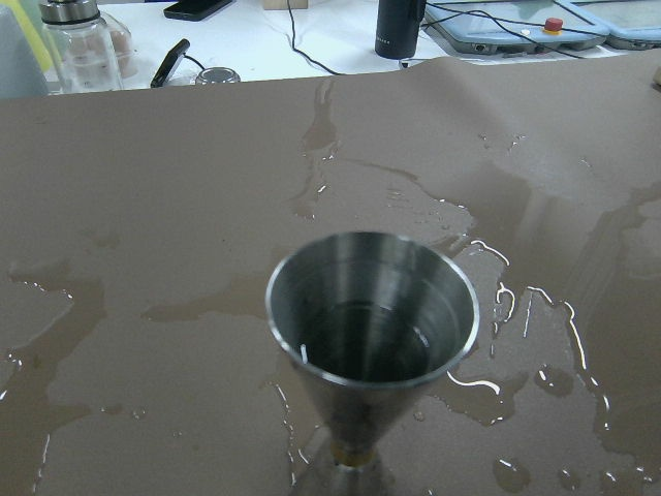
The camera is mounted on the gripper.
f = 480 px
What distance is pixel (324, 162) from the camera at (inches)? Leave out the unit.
14.4

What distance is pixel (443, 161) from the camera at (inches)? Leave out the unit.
14.6

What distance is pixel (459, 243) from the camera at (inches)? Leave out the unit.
11.8

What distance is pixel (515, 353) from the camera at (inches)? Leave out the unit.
9.4

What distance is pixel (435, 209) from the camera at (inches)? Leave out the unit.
12.8

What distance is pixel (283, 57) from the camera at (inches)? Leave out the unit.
31.5

